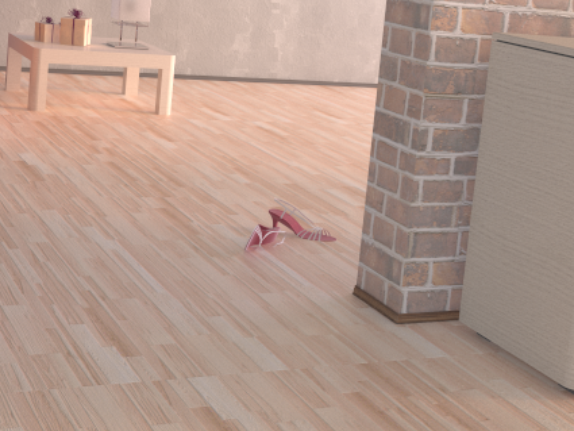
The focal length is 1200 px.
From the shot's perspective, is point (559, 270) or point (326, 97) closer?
point (559, 270)

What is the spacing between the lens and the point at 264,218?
3259 mm

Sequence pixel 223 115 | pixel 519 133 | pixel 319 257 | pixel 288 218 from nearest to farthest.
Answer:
pixel 519 133
pixel 319 257
pixel 288 218
pixel 223 115

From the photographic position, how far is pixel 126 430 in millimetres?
1866

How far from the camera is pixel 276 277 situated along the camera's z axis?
8.92 feet

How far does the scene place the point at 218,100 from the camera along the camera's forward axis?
17.6 feet

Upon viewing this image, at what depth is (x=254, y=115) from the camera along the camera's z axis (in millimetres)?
5036

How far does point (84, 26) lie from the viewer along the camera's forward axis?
15.6 ft

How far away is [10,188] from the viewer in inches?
132

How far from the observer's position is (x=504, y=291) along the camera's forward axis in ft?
7.52

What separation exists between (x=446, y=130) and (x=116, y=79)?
3.57m

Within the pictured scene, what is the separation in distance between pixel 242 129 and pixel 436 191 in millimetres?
2309

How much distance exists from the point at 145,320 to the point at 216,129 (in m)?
2.31

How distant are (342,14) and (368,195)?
380cm

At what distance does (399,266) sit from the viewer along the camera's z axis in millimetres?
2456

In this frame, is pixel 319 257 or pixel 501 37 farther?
pixel 319 257

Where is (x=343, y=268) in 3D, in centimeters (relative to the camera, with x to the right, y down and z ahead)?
(13, 12, 284)

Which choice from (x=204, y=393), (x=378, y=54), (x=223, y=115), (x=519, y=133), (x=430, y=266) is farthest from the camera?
(x=378, y=54)

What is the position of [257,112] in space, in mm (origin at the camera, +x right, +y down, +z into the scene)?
(-125, -437, 5117)

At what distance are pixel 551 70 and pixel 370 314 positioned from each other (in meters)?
0.67

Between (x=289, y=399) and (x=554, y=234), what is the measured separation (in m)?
0.55

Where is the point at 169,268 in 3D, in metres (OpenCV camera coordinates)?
(-0.26, 0.11, 2.72)
